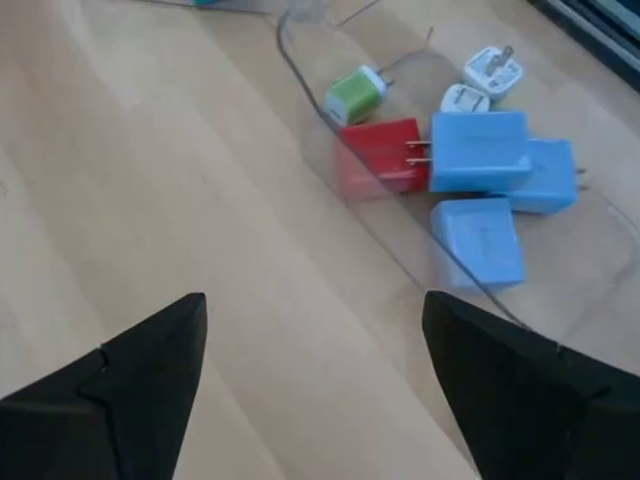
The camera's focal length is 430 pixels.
Give the depth of the spot at pixel [251, 311] relative to the camera.
1: 283 mm
2: 143 mm
1: 283 mm
Find the real distance, not the image one, between the spot at pixel [418, 398] and the spot at pixel [275, 295].
1: 221 mm
2: 109 mm
2: 109 mm
Is the spot at pixel [615, 166] in front of the spot at pixel [275, 295], as seen from the camera?
1: No
2: Yes
1: No
quick check: the spot at pixel [243, 432] or the spot at pixel [188, 358] closer to cam?
1: the spot at pixel [188, 358]
2: the spot at pixel [243, 432]
1: the spot at pixel [188, 358]
